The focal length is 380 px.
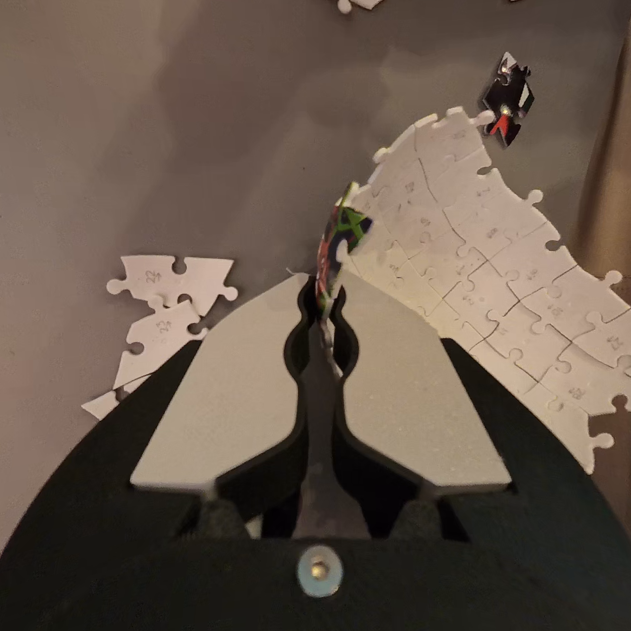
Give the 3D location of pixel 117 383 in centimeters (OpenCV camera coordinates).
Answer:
(-7.7, 2.6, 15.1)

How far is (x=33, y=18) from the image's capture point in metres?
0.126

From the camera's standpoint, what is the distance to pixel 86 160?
13.7 centimetres

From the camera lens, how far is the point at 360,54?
0.161 m

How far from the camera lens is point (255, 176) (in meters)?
0.157

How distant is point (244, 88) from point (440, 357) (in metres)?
0.130

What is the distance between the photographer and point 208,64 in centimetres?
14.4

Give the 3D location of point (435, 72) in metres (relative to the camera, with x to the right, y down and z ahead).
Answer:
(0.056, -0.114, 0.173)

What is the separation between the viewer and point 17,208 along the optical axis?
5.25 inches

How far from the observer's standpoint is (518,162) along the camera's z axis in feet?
0.645

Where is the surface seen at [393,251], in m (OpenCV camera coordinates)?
(0.034, -0.028, 0.165)

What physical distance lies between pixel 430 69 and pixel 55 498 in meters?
0.204

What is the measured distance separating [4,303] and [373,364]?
13.3 centimetres

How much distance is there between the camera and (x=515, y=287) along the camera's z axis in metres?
0.168

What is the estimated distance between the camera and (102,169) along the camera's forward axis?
13.9 centimetres

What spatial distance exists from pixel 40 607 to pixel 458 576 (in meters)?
0.054
